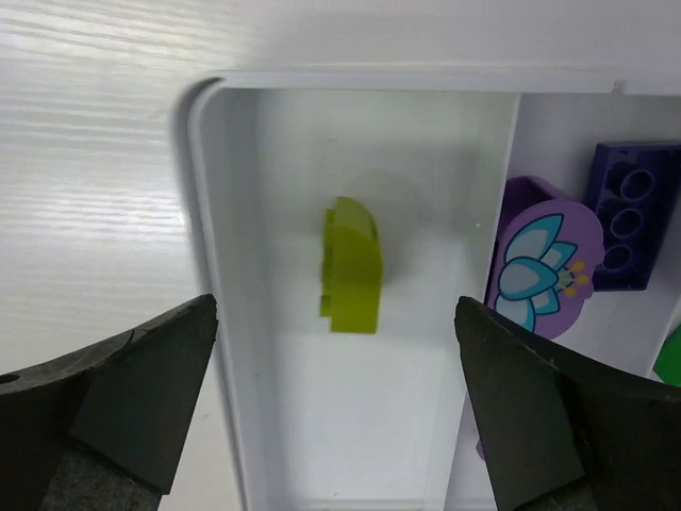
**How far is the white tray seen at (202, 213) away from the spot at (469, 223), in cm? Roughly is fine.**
about 12 cm

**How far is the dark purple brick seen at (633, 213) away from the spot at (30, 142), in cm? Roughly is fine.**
about 25 cm

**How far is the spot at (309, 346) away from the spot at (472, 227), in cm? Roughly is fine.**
about 10 cm

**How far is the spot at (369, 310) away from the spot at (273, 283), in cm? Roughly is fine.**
about 6 cm

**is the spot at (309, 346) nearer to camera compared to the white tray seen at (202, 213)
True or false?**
false

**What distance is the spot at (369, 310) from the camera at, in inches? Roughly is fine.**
about 6 in

